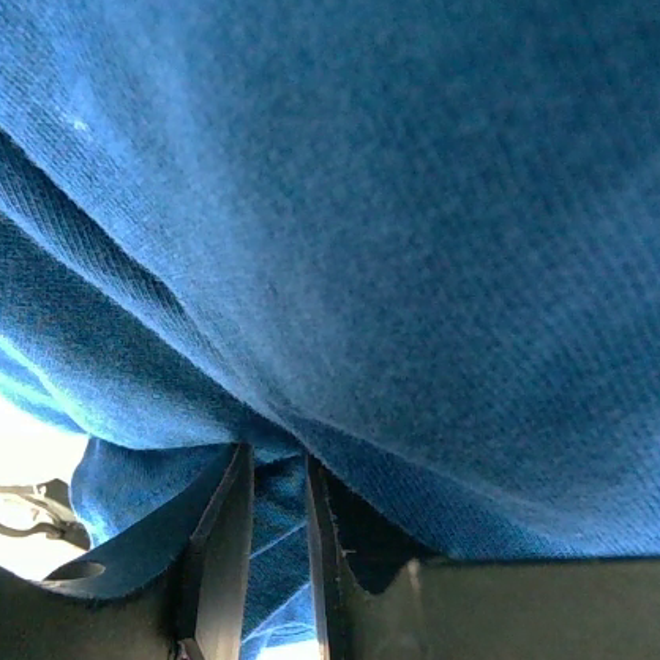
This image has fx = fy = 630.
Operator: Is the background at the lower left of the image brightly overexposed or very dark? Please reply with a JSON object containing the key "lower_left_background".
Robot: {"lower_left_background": "brightly overexposed"}
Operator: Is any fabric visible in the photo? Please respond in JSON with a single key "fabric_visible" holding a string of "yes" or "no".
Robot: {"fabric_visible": "yes"}
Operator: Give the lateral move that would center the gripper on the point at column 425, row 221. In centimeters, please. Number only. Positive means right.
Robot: 1.6
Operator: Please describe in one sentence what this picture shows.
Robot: The picture shows a close-up of draped and folded blue fabric filling most of the view, with the dark jaws of a gripper at the bottom edge and a bright white background at the lower left.
